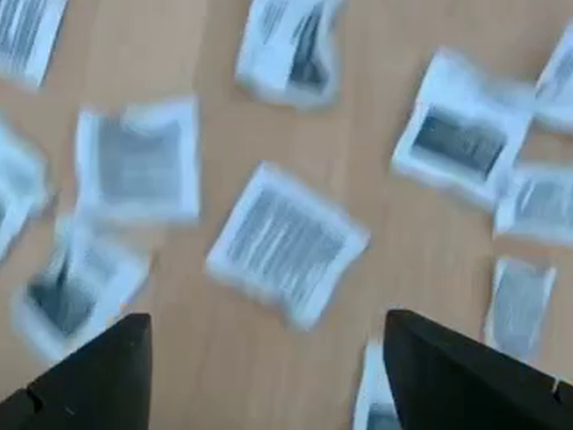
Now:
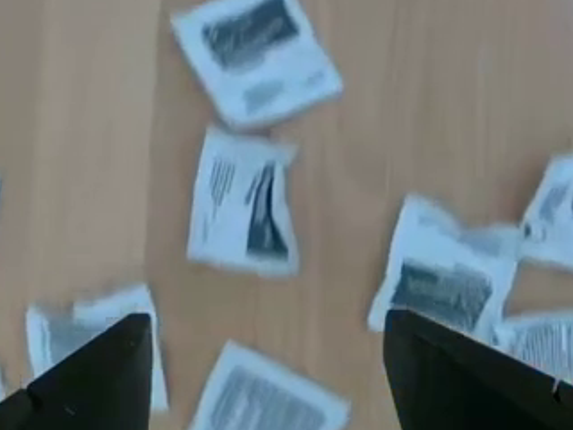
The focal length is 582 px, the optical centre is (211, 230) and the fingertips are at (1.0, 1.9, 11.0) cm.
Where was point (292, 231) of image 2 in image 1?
[331, 68]
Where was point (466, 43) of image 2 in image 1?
out of view
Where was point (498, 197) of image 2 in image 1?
[517, 59]
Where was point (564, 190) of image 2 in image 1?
out of view
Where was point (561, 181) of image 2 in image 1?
out of view
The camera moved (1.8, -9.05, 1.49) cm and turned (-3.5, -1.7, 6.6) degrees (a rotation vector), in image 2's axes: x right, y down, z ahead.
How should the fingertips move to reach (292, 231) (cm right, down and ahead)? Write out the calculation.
Same point in image 1: (331, 68)
Lens distortion: small
Corrected for the turn = (331, 68) rotated by (3.5, 1.7, -6.6) degrees = (330, 14)
Disparity in y = 14 - 231 = -217 px
Pixels from centre = 14 - 230 = -216 px
Depth = (focal length · move down - pixels from centre · move ahead) / disparity = (582 · (-9.05) - (-216) · 1.49) / (-217) = (-5267.1 - (-321.84)) / (-217) = -4945.26 / (-217) = 22.8 cm
Right of the camera = (x - centre x) · depth / focal length = (292 - 211) · 22.8 / 582 = 3.2 cm
Down from the camera = (y - centre y) · depth / focal length = (231 - 230) · 22.8 / 582 = 0.0 cm
Offset = (right, down, depth) - fingertips = (3.2, 0.0, 22.8) - (1.0, 1.9, 11.0) = (2.2, -1.9, 11.8) cm
Between the fingers? no
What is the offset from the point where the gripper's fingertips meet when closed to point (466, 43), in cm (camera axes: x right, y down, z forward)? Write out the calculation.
Same point in image 1: out of view, so can't triangulate
Depth by eye ≈ 22.7 cm
Right of the camera = (x - centre x) · depth / focal length = (466 - 211) · 22.7 / 582 = 9.9 cm
Down from the camera = (y - centre y) · depth / focal length = (43 - 230) · 22.7 / 582 = -7.3 cm
Offset = (right, down, depth) - fingertips = (9.9, -7.3, 22.7) - (1.0, 1.9, 11.0) = (8.9, -9.2, 11.7) cm
Between the fingers? no
